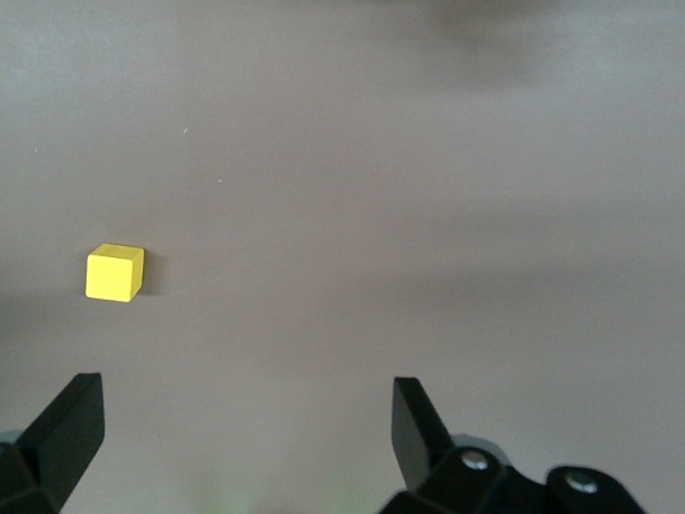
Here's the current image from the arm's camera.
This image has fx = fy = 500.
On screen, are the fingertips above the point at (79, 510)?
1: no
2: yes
2: yes
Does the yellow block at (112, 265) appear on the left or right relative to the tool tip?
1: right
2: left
2: left
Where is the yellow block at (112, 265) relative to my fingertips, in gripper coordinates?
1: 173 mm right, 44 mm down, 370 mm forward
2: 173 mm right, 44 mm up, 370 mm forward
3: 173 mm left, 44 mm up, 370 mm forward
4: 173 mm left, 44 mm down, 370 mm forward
4: 173 mm left, 44 mm down, 370 mm forward
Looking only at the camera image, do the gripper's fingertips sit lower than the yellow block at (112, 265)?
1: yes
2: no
1: yes
